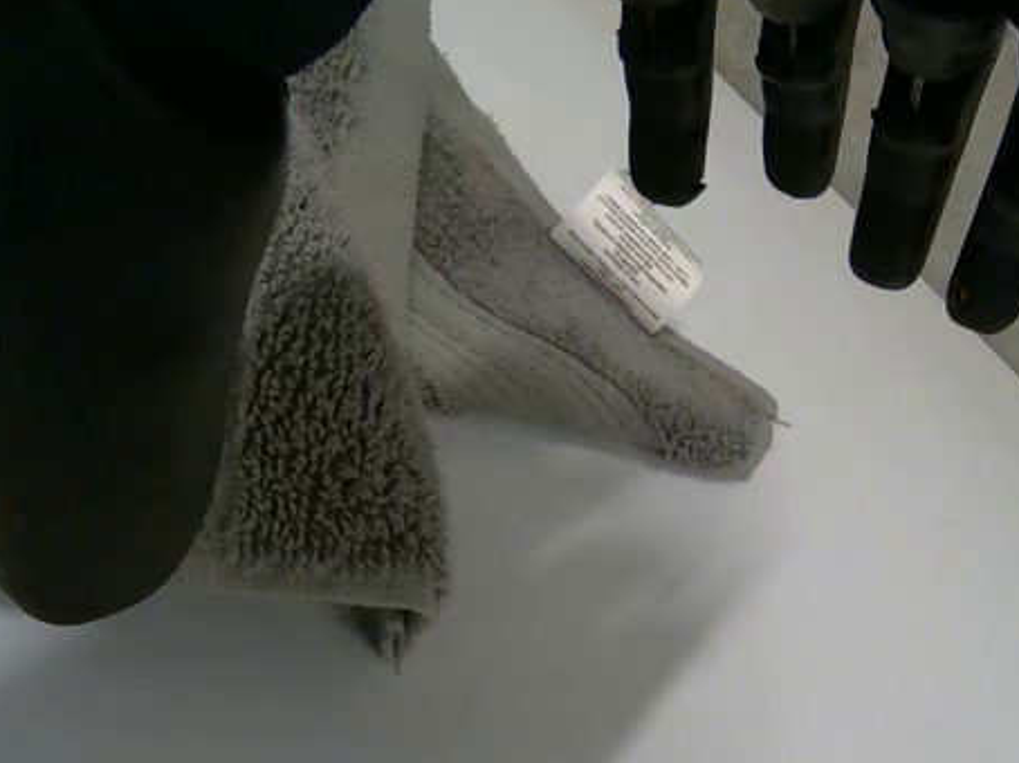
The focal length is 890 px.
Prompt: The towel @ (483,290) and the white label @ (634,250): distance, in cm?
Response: 5.8 centimetres

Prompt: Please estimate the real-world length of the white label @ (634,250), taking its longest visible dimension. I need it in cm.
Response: 4.7 centimetres

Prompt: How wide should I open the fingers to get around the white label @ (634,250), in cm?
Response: 2.8 centimetres

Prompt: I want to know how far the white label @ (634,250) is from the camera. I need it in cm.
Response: 28.6 centimetres

